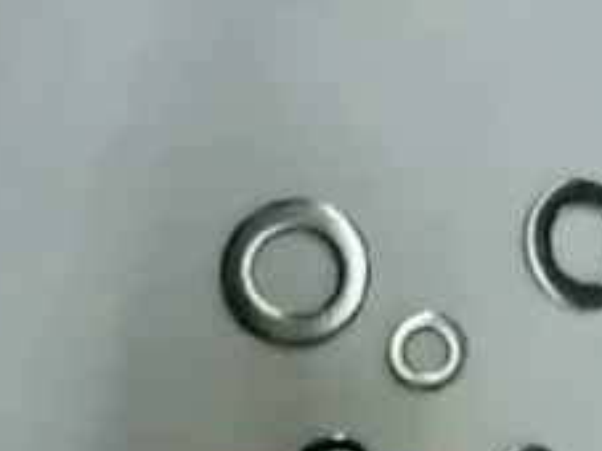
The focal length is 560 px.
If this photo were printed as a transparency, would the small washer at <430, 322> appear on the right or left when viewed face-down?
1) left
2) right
1)
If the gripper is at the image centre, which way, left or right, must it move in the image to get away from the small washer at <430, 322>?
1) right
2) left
2)
